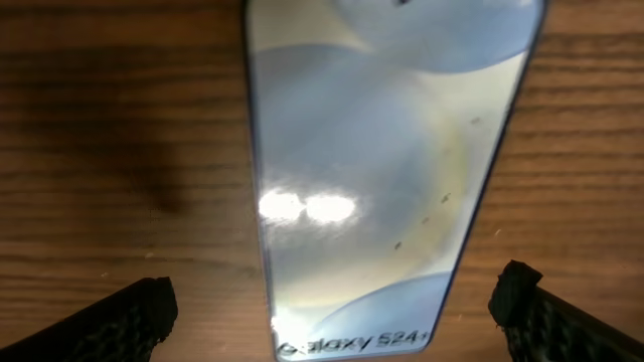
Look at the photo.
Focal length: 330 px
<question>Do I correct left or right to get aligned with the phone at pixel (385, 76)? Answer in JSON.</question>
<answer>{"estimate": "right"}</answer>
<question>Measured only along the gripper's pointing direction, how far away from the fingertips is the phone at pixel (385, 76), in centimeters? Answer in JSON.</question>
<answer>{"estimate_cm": 2.1}</answer>
